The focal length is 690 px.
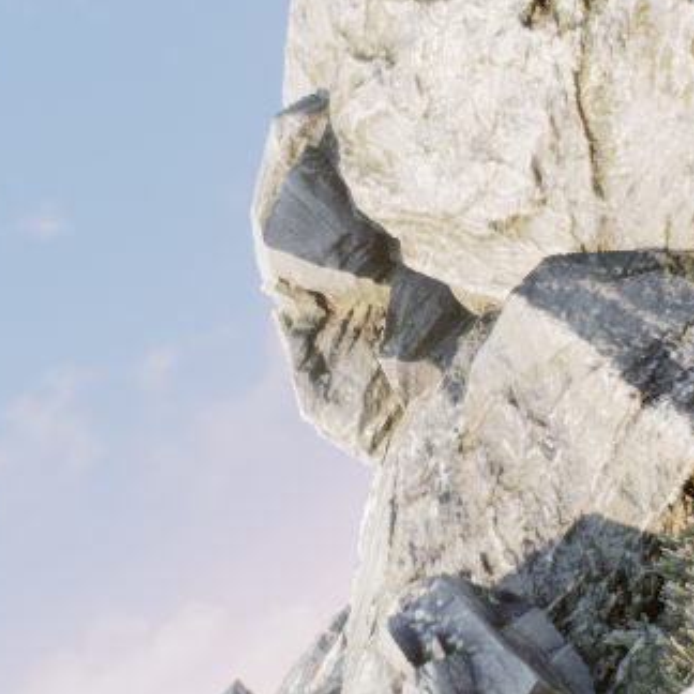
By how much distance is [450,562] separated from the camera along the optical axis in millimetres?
10228

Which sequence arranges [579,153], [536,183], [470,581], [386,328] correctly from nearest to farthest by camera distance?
[470,581] < [579,153] < [536,183] < [386,328]

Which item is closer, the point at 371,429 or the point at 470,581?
the point at 470,581

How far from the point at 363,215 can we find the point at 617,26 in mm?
8148

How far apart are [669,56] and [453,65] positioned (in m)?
3.98

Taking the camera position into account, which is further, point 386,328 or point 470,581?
point 386,328

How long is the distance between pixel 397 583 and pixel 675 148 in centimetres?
787

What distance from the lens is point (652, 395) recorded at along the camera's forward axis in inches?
294

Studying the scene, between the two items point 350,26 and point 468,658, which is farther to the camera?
point 350,26

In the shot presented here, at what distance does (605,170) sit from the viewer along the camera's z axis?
980 cm

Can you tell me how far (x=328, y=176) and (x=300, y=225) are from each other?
155cm

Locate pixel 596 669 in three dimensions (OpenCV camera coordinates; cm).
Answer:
(262, 336, 696)

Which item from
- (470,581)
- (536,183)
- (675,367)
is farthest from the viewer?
(536,183)

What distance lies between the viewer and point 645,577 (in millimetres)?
7034

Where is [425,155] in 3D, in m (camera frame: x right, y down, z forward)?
(1.47, -3.48, 12.45)

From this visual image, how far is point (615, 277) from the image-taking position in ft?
31.5

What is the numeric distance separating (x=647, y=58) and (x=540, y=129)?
1.94m

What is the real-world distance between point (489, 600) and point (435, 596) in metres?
0.81

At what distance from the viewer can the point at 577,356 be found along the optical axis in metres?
8.83

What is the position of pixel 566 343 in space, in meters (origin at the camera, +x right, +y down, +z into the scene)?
(3.00, -0.04, 9.13)

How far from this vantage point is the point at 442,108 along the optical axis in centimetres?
1192

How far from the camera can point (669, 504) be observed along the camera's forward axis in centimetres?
680

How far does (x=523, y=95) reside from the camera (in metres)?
10.2
